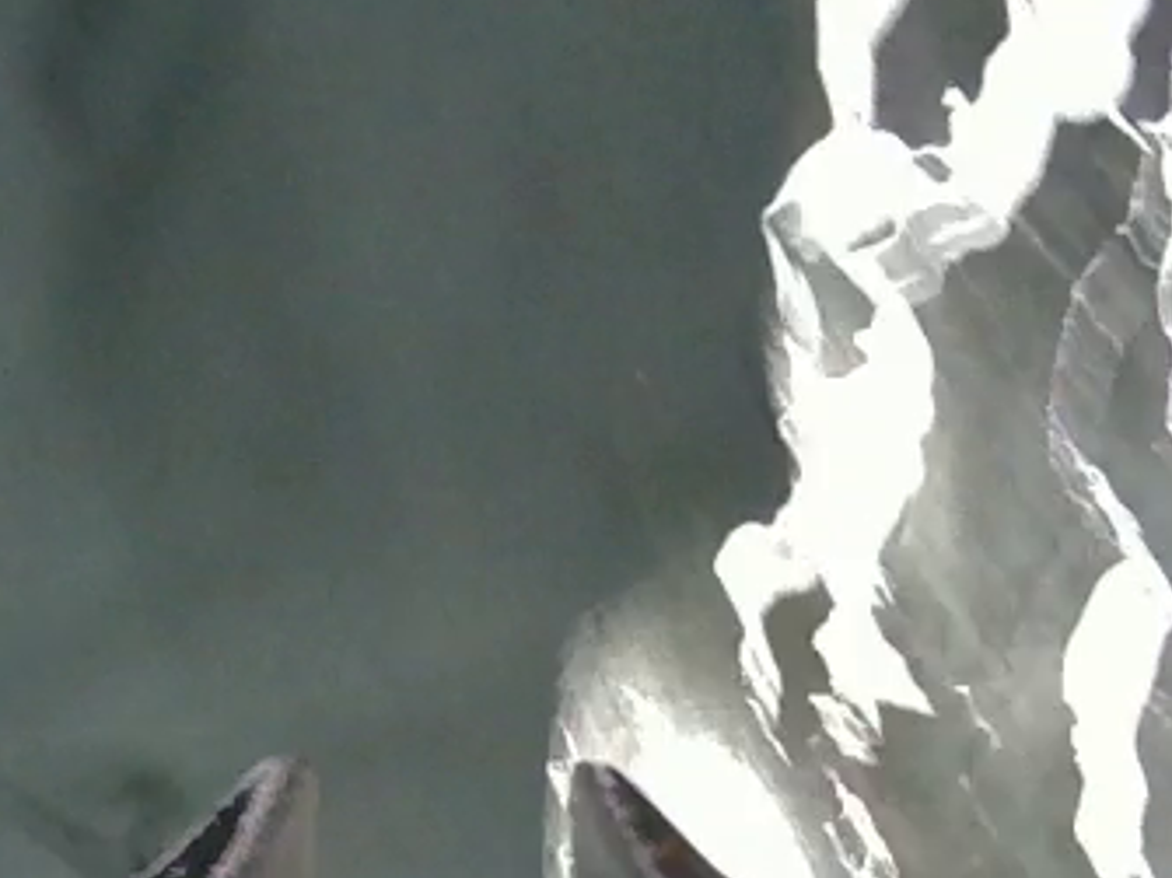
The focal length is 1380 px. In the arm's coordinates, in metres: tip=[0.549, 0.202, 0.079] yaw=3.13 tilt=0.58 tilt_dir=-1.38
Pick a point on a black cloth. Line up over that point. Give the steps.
Black cloth: pixel (29, 295)
Going straight down, the gripper lands at: (499, 609)
Offset right in the image ≈ -0.071 m
Offset up in the image ≈ 0.048 m
Image right, in the arm's axes = (cos(yaw), sin(yaw)) = (cos(3.13), sin(3.13)) = (-1.000, 0.012)
Image up, in the arm's axes = (-sin(yaw), cos(yaw)) = (-0.012, -1.000)
Move = offset right · image right + offset up · image up = -0.071 · (-1.000, 0.012) + 0.048 · (-0.012, -1.000) = (0.070, -0.049) m
Target = tip + move = (0.549, 0.202) + (0.070, -0.049) = (0.619, 0.153) m
Length of the move = √(0.070² + (-0.049)²) = 0.085 m
Lined up to begin with (within 0.02 m)? 0.085 ≥ 0.02, so no
